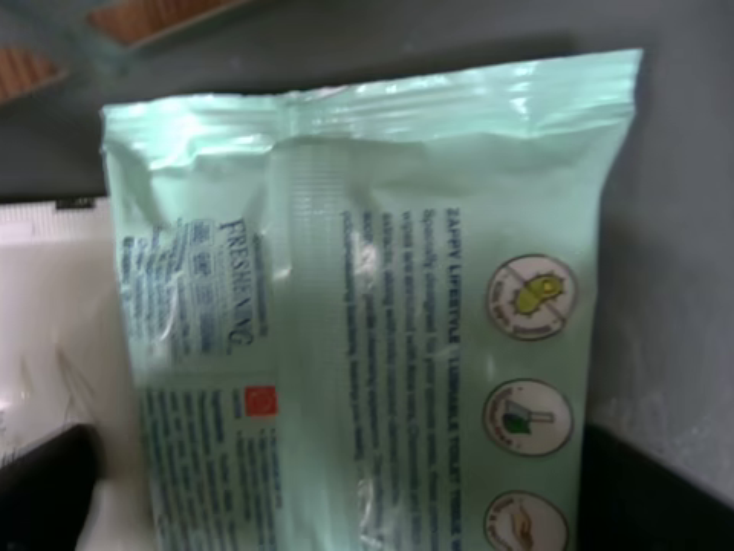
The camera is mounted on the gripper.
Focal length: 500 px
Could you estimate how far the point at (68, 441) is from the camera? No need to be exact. 3 inches
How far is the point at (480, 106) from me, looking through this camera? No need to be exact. 3 inches
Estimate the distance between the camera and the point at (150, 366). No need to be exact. 3 inches
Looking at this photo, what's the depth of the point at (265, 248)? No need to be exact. 3 inches
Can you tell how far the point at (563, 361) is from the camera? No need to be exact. 3 inches
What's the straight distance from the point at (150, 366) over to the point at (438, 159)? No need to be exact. 2 inches
